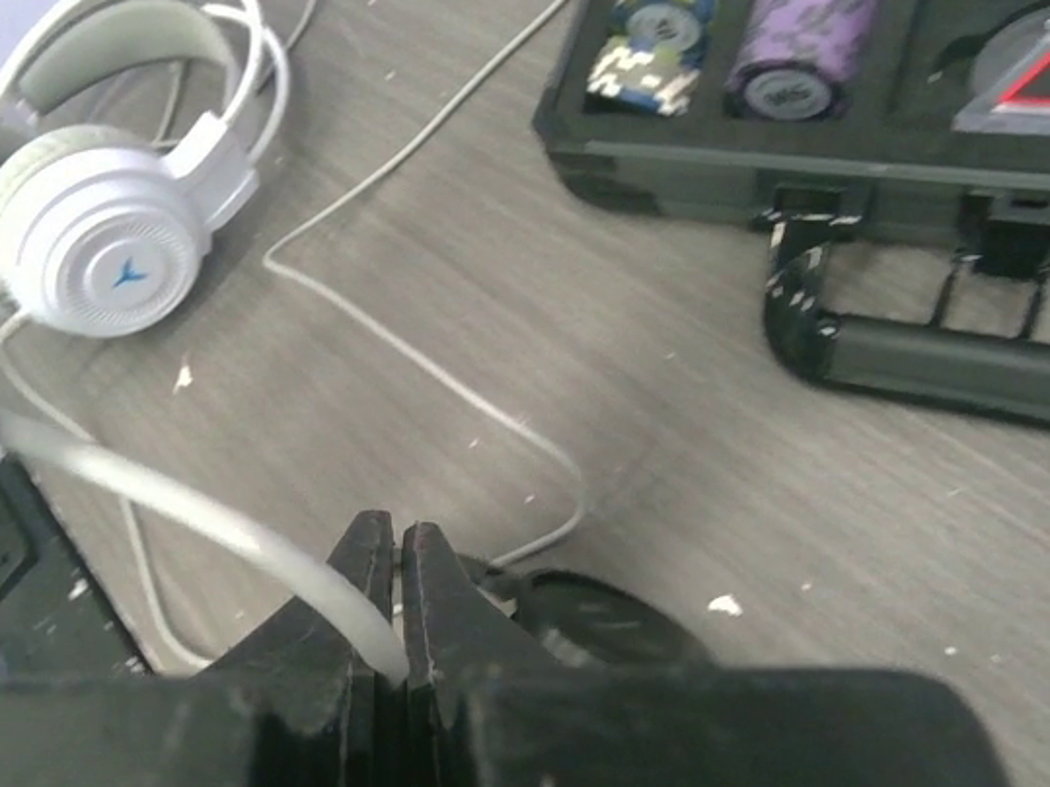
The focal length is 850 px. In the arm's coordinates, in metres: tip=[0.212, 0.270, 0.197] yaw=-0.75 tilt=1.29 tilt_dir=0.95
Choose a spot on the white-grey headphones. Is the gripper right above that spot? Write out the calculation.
White-grey headphones: at (75, 217)
Where the gripper would land: (612, 658)
Offset right in the image ~ -0.196 m
Offset up in the image ~ 0.187 m
Image right, in the arm's axes = (cos(yaw), sin(yaw)) = (cos(-0.75), sin(-0.75)) = (0.732, -0.682)
Image up, in the arm's axes = (-sin(yaw), cos(yaw)) = (0.682, 0.732)
Move = offset right * image right + offset up * image up = -0.196 * (0.732, -0.682) + 0.187 * (0.682, 0.732) = (-0.016, 0.271) m
Goal = tip + move = (0.212, 0.270) + (-0.016, 0.271) = (0.196, 0.541) m
Distance to move = sqrt((-0.016)**2 + 0.271**2) = 0.271 m
Lined up (within 0.02 m)? 0.271 >= 0.02, so no
